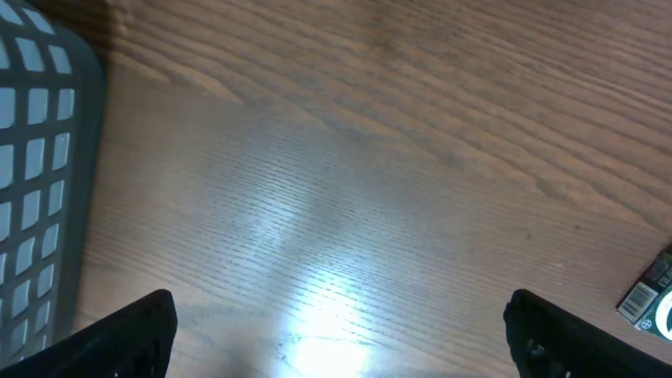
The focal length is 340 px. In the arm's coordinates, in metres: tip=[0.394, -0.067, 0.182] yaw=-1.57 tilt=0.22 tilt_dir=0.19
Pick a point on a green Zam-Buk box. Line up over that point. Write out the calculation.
Green Zam-Buk box: at (645, 306)
Going straight down, the gripper lands at: (348, 175)
Gap right in the image ≈ 0.245 m
Gap up in the image ≈ -0.101 m
Image right, in the arm's axes = (cos(yaw), sin(yaw)) = (cos(-1.57), sin(-1.57)) = (0.001, -1.000)
Image up, in the arm's axes = (-sin(yaw), cos(yaw)) = (1.000, 0.001)
Move = gap right × image right + gap up × image up = 0.245 × (0.001, -1.000) + (-0.101) × (1.000, 0.001) = (-0.101, -0.245) m
Goal = tip + move = (0.394, -0.067) + (-0.101, -0.245) = (0.293, -0.312) m
Distance to move = √((-0.101)² + (-0.245)²) = 0.265 m
Lined up before moving (within 0.02 m)? 0.265 ≥ 0.02, so no
